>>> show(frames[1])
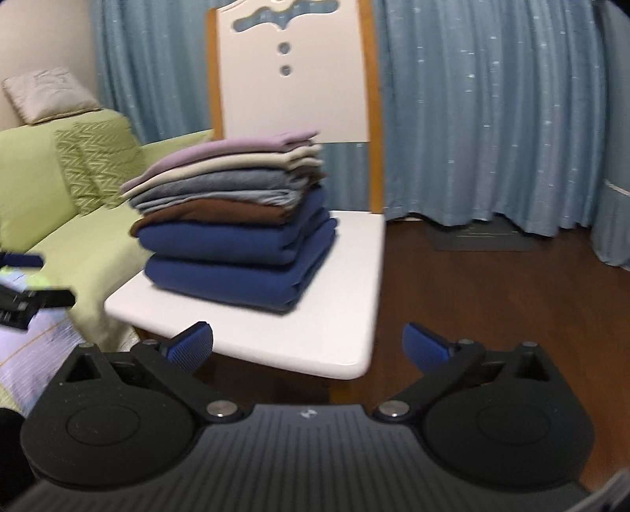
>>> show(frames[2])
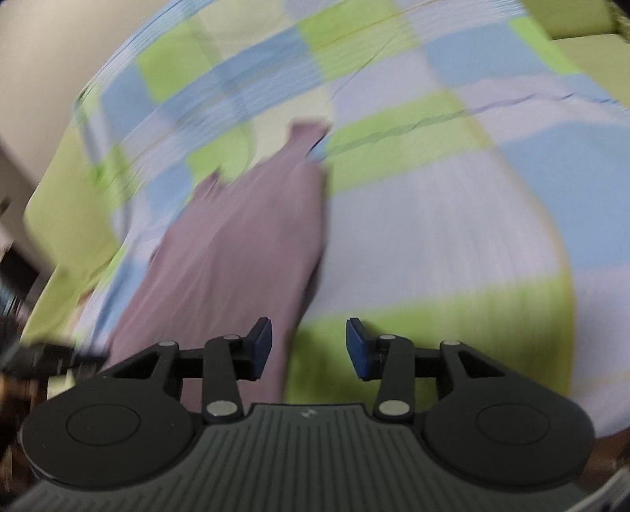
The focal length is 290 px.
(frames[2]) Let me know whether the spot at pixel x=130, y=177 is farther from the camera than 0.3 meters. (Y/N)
Y.
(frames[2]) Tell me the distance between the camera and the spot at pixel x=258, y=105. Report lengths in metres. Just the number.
0.483
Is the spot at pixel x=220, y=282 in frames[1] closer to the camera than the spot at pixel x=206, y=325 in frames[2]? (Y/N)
N.
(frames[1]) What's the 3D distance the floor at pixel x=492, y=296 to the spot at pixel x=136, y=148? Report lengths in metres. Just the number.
1.575
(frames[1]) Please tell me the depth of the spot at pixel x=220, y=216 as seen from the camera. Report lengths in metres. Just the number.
0.301
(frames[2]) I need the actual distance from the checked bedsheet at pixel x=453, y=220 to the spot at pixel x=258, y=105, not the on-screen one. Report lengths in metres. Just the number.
0.445
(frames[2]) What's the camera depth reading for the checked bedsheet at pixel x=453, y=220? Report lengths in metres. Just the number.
0.169
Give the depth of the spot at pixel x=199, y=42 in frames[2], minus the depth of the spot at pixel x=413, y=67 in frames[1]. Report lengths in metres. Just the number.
-0.649
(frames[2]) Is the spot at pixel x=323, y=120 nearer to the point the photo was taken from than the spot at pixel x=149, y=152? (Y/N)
Y.
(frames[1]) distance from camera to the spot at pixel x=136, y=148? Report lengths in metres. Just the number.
1.033
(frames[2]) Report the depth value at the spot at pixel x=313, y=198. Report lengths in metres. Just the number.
0.267
